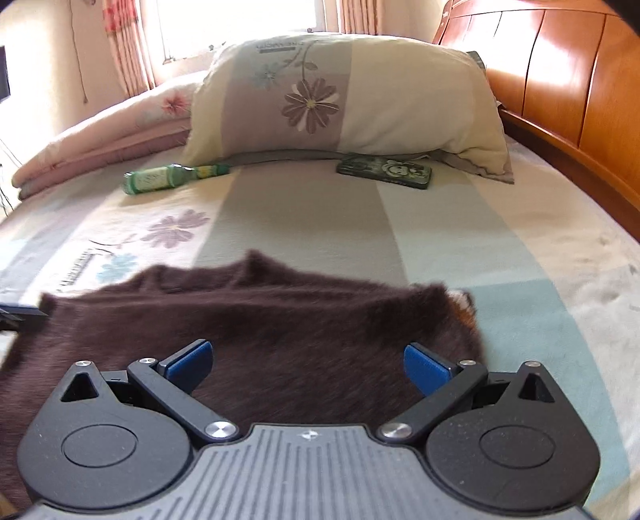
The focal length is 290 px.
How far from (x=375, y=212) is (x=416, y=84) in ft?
0.91

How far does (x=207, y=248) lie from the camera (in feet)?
1.18

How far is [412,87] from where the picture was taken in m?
0.42

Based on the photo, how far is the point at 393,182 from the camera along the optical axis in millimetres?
435

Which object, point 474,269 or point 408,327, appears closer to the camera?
point 408,327

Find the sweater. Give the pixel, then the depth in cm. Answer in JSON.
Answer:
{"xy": [260, 320], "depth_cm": 20.0}

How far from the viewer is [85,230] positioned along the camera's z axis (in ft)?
1.51

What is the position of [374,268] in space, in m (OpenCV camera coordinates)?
(0.065, -0.008, 0.294)

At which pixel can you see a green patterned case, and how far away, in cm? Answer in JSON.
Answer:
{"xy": [383, 170], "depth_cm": 45.2}

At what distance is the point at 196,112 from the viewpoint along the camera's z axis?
0.54m

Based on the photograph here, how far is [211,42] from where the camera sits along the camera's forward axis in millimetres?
1831

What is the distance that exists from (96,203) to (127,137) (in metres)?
0.32

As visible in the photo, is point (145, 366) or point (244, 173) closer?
point (145, 366)

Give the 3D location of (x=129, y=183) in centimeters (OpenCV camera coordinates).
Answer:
(-37.2, -19.3, 52.4)

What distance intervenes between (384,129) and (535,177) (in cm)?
31.4

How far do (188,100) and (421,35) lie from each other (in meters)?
1.91

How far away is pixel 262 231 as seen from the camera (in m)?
0.37

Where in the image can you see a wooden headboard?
(560, 80)

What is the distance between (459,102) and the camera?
421mm

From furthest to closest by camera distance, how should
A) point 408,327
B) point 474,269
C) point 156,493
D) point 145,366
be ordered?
1. point 474,269
2. point 408,327
3. point 145,366
4. point 156,493
